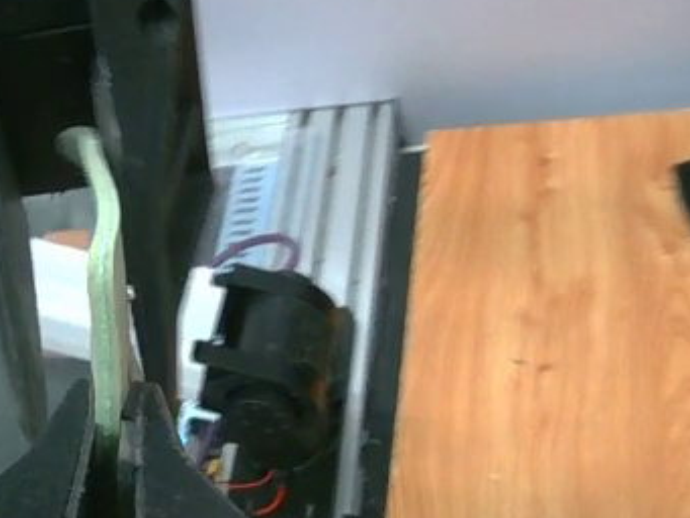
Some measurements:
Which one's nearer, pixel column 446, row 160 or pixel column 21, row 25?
Pixel column 21, row 25
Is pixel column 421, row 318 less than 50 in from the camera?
Yes
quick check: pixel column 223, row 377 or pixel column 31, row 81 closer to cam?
Pixel column 31, row 81
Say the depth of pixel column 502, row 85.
Approx. 28.7 in
